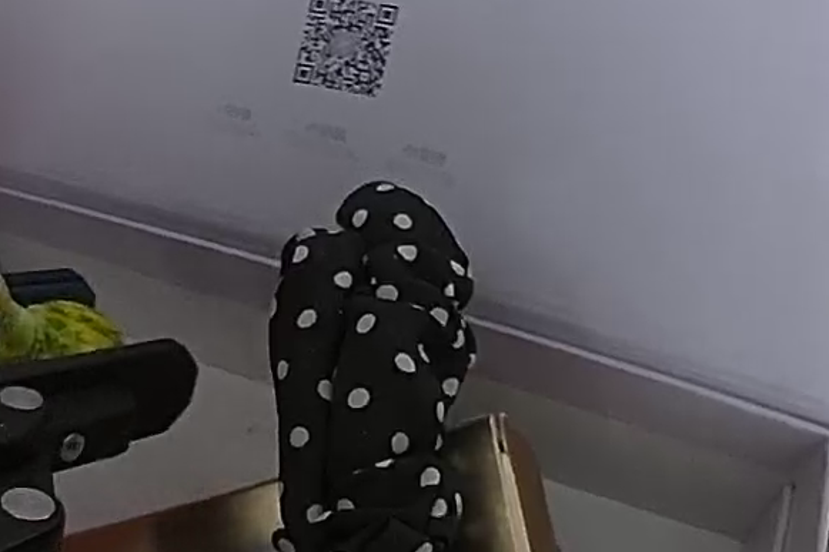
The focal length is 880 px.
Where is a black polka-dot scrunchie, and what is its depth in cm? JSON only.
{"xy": [365, 340], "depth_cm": 11.9}
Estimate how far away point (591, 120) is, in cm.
14.8
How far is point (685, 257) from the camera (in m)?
0.146
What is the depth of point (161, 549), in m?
0.154
